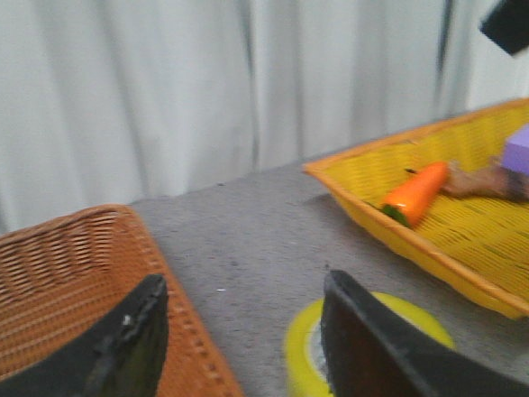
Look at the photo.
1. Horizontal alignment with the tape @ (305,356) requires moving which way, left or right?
right
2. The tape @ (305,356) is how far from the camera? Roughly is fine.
~30 centimetres
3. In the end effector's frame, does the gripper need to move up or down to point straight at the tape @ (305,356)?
down
